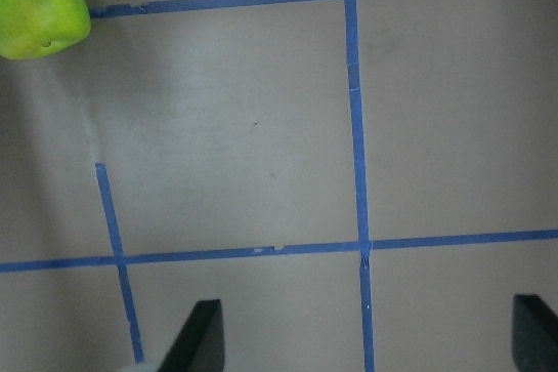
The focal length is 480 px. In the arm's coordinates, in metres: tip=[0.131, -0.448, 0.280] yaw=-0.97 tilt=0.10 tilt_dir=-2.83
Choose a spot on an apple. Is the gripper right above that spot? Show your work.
Apple: pixel (42, 23)
Where the gripper would land: (351, 136)
Offset right in the picture: about -0.228 m
Offset up in the picture: about 0.106 m
Picture right, in the arm's axes = (cos(yaw), sin(yaw)) = (cos(-0.97), sin(-0.97)) = (0.565, -0.825)
Picture up, in the arm's axes = (-sin(yaw), cos(yaw)) = (0.825, 0.565)
Move = offset right * picture right + offset up * picture up = -0.228 * (0.565, -0.825) + 0.106 * (0.825, 0.565) = (-0.041, 0.248) m
Target = tip + move = (0.131, -0.448) + (-0.041, 0.248) = (0.090, -0.200) m
Distance to move = sqrt((-0.041)^2 + 0.248^2) = 0.251 m
Lined up (within 0.02 m)? 0.251 >= 0.02, so no
